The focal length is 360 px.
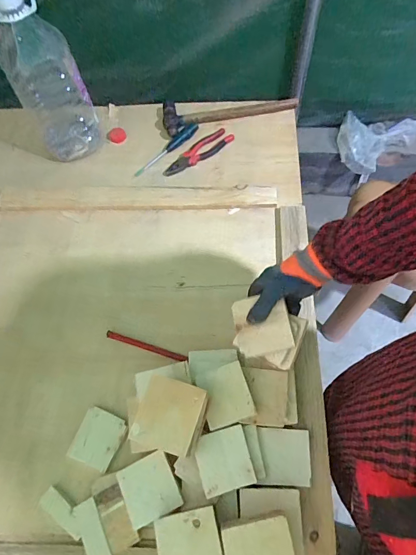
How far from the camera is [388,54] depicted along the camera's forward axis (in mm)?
1116

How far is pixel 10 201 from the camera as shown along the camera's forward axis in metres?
0.87

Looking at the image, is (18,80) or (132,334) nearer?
(132,334)

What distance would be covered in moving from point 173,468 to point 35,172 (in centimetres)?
74.1

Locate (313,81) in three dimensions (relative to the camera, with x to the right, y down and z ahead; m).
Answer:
(0.343, -0.631, 1.221)

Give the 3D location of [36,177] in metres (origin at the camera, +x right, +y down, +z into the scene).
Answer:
(-0.405, -0.234, 0.885)

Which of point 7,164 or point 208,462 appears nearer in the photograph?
point 208,462

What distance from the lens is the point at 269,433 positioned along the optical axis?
57.4 cm

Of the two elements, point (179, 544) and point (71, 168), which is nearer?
point (179, 544)

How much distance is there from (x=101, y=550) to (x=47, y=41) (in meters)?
0.89

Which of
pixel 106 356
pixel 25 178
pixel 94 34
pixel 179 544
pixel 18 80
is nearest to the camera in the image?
pixel 179 544

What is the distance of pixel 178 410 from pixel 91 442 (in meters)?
0.20

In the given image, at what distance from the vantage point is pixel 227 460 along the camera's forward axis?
527mm

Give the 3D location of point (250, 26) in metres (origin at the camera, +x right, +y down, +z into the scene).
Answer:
(0.126, -0.740, 1.130)

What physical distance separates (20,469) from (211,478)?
12.84 inches

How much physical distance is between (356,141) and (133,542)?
4.325ft

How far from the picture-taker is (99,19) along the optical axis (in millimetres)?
1117

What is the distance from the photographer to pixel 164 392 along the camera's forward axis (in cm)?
51.5

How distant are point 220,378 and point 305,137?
3.554 feet

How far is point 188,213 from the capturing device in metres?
0.82

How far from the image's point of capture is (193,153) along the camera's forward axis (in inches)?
35.21

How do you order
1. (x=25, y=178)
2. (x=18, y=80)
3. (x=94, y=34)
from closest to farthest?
(x=18, y=80) → (x=25, y=178) → (x=94, y=34)

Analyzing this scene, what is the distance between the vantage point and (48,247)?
31.02 inches
